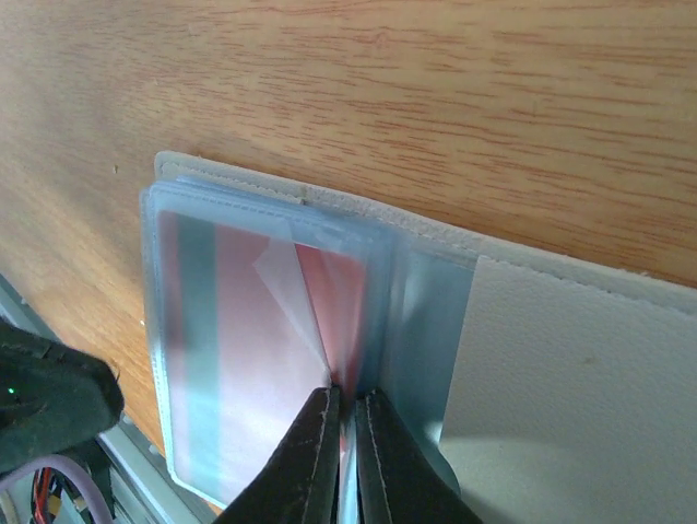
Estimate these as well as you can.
proximity winner the spot at (417,15) vs the spot at (79,503) - the spot at (417,15)
sensor-to-spot at (512,222) distance - 3 inches
the spot at (380,88) range from camera - 3 inches
the spot at (275,380) distance from lens - 4 inches
